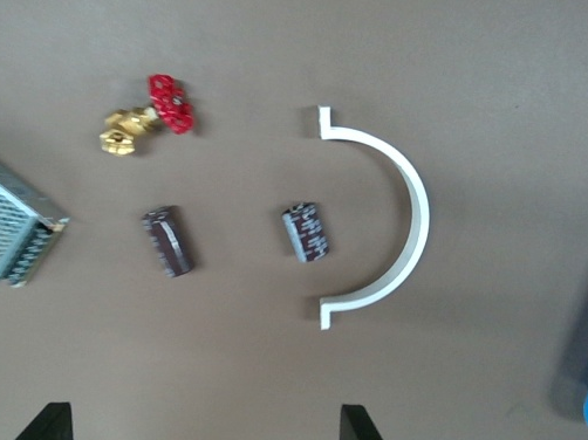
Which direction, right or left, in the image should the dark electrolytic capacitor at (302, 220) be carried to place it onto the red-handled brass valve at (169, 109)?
left

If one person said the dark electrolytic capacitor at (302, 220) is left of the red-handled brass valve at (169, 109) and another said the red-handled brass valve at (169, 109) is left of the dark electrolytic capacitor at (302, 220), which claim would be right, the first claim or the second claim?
the second claim

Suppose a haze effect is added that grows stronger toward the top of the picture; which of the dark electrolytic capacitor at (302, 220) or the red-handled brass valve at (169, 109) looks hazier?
the red-handled brass valve

